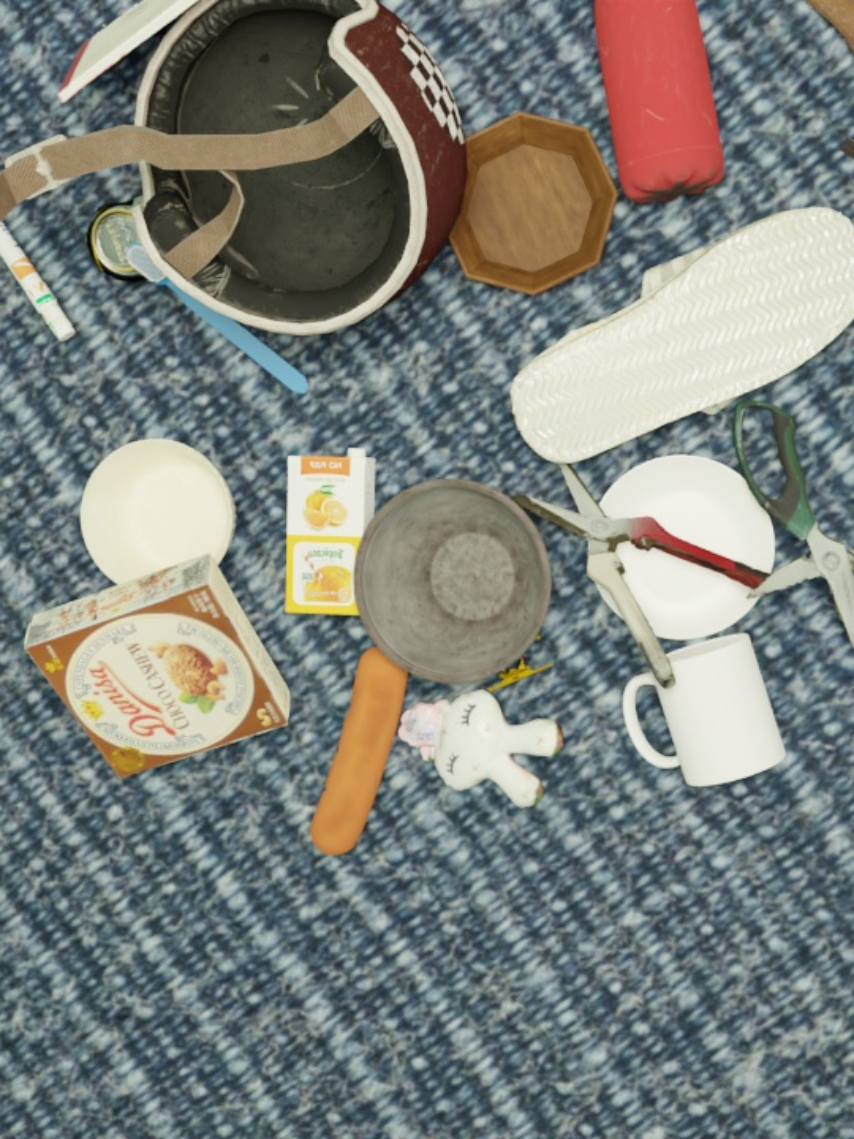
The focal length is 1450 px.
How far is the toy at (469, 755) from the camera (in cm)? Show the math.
Opposite edges: (399, 724), (544, 785)
True size parallel to the image plane ≈ 11.7 cm
Size in the image = √((544 − 399)² + (785 − 724)²) = 157 px
Depth = focal length × true size ÷ size in the image = 1450 × 11.7 ÷ 157 = 108.1 cm
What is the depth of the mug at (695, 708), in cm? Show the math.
Opposite edges: (630, 740), (768, 696)
True size parallel to the image plane ≈ 10.5 cm
Size in the image = √((768 − 630)² + (740 − 696)²) = 145 px
Depth = focal length × true size ÷ size in the image = 1450 × 10.5 ÷ 145 = 105.0 cm
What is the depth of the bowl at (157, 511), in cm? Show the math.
Opposite edges: (79, 510), (235, 510)
True size parallel to the image plane ≈ 11.7 cm
Size in the image = 235 − 79 = 156 px
Depth = focal length × true size ÷ size in the image = 1450 × 11.7 ÷ 156 = 108.8 cm
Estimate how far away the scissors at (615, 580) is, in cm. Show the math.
Opposite edges: (512, 496), (765, 577)
True size parallel to the image plane ≈ 18.8 cm
Size in the image = √((765 − 512)² + (577 − 496)²) = 266 px
Depth = focal length × true size ÷ size in the image = 1450 × 18.8 ÷ 266 = 102.5 cm
